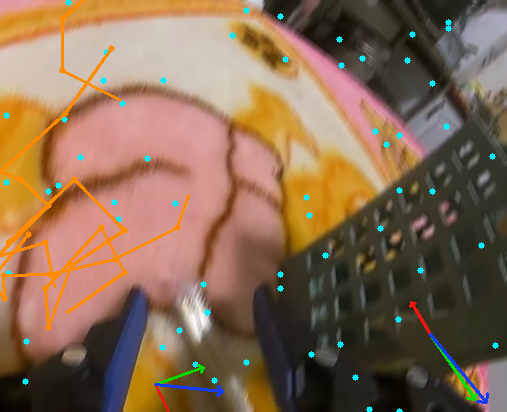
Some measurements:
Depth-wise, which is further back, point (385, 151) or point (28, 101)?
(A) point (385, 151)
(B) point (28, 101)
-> (A) point (385, 151)
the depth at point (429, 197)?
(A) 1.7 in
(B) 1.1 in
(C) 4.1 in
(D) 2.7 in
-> (C) 4.1 in
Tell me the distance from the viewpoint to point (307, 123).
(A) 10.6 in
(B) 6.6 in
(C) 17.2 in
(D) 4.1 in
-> (A) 10.6 in
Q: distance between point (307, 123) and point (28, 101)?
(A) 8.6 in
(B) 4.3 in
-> (A) 8.6 in
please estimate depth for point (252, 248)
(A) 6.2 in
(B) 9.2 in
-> (A) 6.2 in
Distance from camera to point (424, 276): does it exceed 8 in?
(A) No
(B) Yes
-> (A) No
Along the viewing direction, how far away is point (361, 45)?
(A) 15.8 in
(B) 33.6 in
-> (B) 33.6 in
